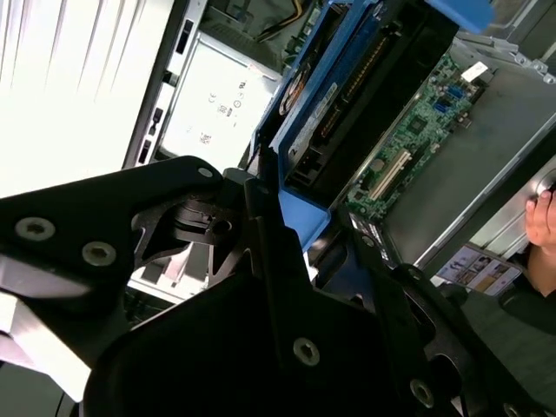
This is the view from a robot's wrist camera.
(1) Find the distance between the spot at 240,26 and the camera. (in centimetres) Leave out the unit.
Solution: 40.9
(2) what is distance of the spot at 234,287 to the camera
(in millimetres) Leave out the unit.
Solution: 80
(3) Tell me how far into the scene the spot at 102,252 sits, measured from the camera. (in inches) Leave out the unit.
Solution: 2.6
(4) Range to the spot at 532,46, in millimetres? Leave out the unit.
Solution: 401
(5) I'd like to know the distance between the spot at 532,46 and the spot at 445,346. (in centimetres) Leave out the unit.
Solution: 45.5
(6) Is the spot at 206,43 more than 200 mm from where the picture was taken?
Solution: yes
